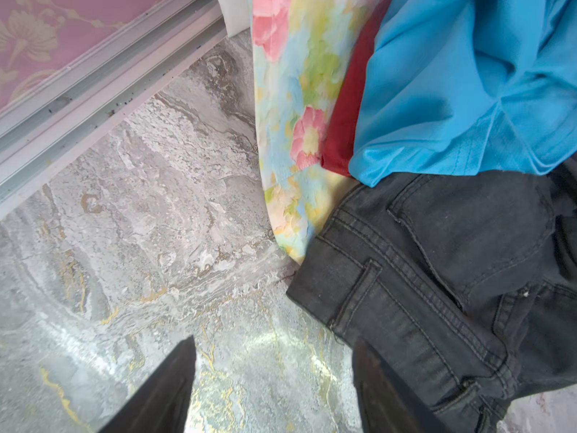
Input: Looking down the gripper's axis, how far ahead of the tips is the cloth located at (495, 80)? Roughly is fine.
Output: about 8cm
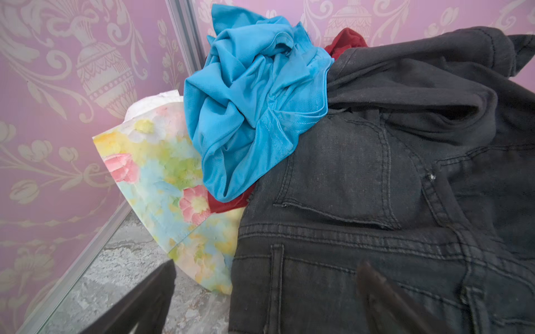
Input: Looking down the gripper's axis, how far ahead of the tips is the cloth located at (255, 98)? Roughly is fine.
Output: about 17cm
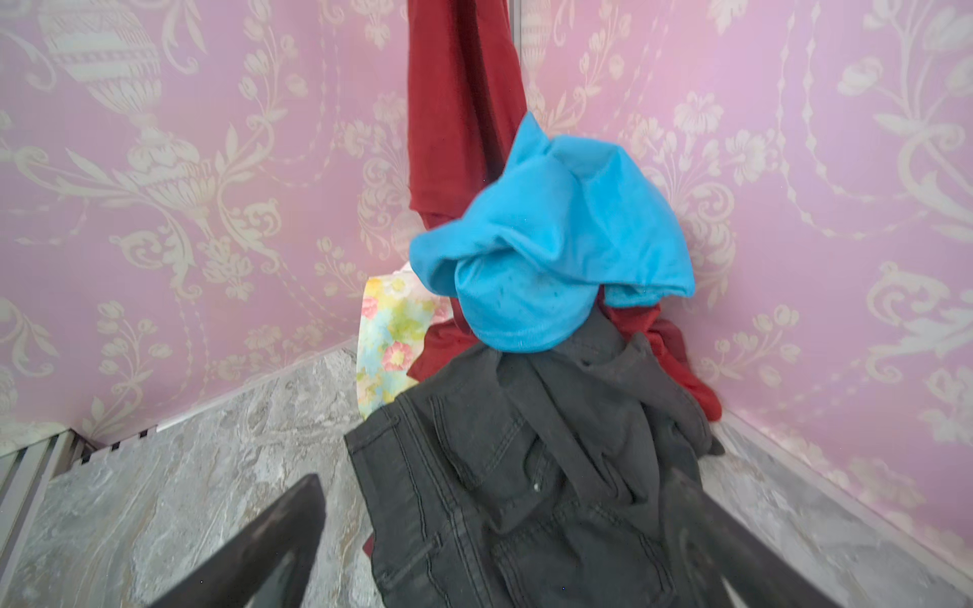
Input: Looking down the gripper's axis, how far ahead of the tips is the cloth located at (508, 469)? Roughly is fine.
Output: about 16cm
